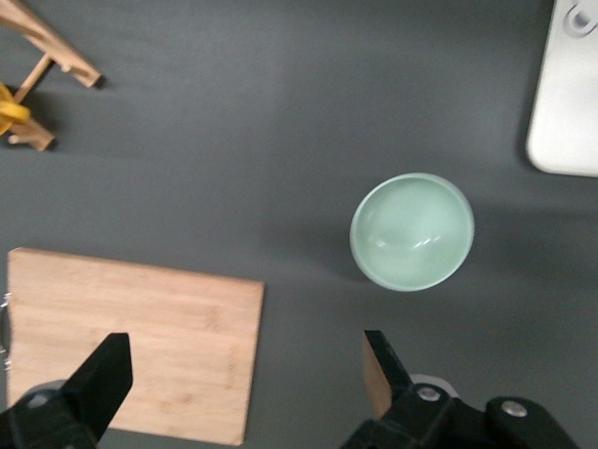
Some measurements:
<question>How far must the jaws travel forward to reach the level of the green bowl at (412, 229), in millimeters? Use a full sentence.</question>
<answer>Counting only the direction the gripper points, the green bowl at (412, 229) is ahead of the jaw tips by 322 mm.</answer>
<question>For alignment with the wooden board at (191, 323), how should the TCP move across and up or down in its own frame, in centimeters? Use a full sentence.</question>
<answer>In gripper coordinates, pointing the fingers straight at the wooden board at (191, 323) calls for a shift of 9.6 cm left and 11.9 cm down.</answer>
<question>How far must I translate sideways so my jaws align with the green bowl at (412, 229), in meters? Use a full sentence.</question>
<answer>The lateral move that lines the hand up with the green bowl at (412, 229) is 0.179 m right.</answer>
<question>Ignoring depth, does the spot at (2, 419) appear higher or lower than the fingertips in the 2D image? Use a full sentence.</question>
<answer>In the 2D image, the spot at (2, 419) appears lower than the fingertips.</answer>
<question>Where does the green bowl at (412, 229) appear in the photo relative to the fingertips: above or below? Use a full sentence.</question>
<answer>The green bowl at (412, 229) appears above the fingertips in the photo.</answer>
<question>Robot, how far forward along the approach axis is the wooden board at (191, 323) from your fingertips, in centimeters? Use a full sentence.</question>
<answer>The along-axis distance from the fingertips to the wooden board at (191, 323) works out to 34.1 cm.</answer>
